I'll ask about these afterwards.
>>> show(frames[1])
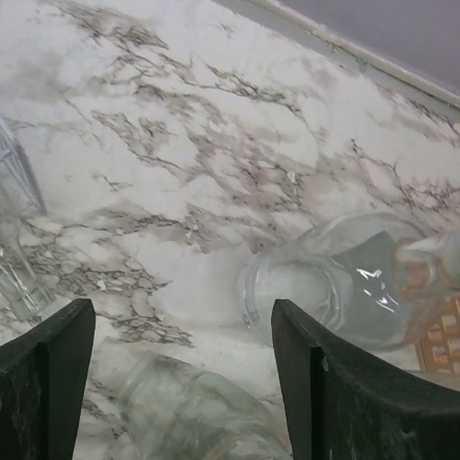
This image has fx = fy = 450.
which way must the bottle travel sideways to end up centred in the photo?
left
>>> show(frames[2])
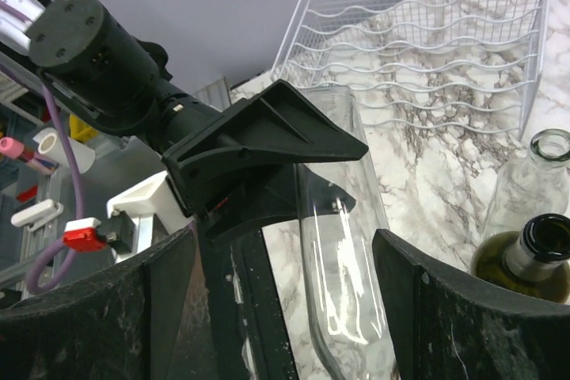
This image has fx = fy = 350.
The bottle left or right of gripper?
right
